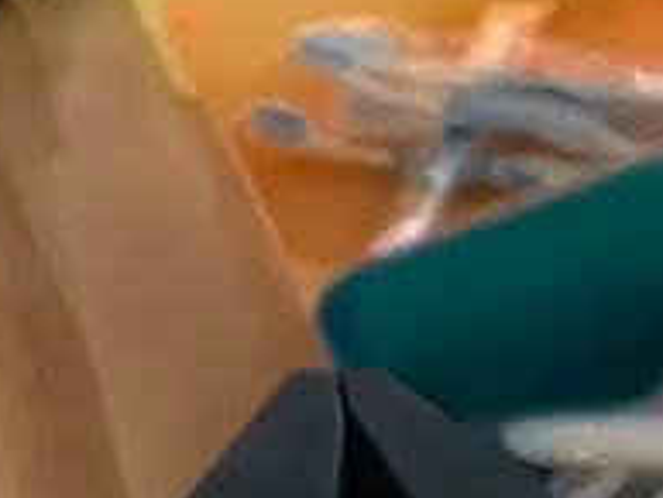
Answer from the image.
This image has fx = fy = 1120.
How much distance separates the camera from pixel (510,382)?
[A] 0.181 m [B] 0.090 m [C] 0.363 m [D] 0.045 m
C
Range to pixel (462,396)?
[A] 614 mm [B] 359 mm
B
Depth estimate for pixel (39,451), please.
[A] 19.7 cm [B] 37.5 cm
B
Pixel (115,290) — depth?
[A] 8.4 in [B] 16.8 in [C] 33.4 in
B
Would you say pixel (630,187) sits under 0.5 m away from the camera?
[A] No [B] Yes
B
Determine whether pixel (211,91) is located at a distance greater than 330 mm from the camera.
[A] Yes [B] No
A
